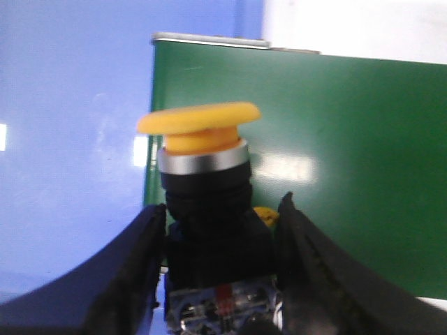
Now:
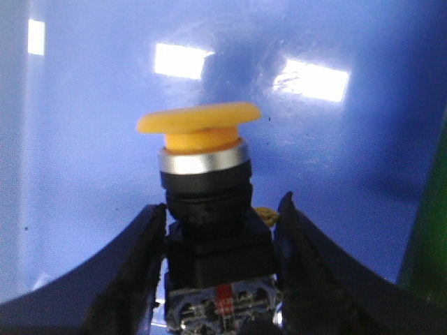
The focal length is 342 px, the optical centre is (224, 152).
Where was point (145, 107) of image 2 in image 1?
[40, 160]
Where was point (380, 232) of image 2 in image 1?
hidden
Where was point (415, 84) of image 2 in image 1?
hidden
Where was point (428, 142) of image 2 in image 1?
hidden
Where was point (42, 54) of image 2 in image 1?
out of view
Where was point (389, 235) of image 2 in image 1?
hidden
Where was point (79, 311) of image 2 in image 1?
on the gripper
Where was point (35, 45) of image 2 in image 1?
out of view
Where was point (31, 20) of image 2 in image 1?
out of view
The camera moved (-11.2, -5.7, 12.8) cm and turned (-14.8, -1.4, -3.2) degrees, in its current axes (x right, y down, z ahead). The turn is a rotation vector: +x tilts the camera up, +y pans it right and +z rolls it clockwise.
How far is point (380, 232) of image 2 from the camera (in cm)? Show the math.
Same point in image 1: hidden, so can't triangulate
Estimated depth: about 17.1 cm
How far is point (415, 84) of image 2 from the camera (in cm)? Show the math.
Same point in image 1: hidden, so can't triangulate
Estimated depth: about 15.4 cm
